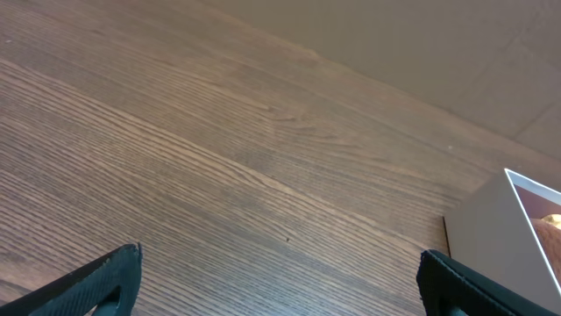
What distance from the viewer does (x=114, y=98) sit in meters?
0.32

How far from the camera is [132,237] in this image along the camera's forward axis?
220mm

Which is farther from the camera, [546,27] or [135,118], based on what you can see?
[546,27]

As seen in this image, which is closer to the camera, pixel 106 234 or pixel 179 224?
pixel 106 234

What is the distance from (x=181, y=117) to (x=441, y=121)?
0.47 metres

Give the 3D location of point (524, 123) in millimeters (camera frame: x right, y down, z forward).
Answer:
(482, -71, 560)

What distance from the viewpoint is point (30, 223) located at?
0.670 ft

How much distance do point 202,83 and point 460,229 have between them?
361 millimetres

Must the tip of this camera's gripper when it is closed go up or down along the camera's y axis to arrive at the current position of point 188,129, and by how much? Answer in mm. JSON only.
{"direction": "up", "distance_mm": 67}

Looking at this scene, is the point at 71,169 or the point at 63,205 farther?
the point at 71,169

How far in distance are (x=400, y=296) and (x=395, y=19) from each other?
0.46 m

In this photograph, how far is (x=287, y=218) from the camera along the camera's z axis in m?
0.28

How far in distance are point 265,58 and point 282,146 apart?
0.22 m

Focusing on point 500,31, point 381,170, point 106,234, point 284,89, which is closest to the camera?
point 106,234

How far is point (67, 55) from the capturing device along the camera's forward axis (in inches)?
13.36

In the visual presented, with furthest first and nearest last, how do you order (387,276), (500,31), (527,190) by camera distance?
(500,31) > (527,190) > (387,276)

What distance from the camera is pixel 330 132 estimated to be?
0.40 m

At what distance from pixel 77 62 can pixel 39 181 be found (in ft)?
0.59

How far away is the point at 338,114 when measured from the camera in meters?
0.44

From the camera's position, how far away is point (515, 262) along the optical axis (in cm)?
22.9

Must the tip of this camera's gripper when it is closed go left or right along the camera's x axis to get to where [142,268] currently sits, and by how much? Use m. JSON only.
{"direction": "left", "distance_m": 0.102}

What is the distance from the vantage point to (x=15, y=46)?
32.4 centimetres

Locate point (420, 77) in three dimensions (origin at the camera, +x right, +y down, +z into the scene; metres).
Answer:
(0.272, -0.160, 0.558)

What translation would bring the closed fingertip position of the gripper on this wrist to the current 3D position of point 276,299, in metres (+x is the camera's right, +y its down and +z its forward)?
(-0.004, 0.076, 0.127)

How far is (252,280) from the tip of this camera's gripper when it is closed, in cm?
14.7

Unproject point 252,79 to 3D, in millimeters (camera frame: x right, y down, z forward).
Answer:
(-45, -121, 433)

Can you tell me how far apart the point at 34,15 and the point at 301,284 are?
47.4 centimetres
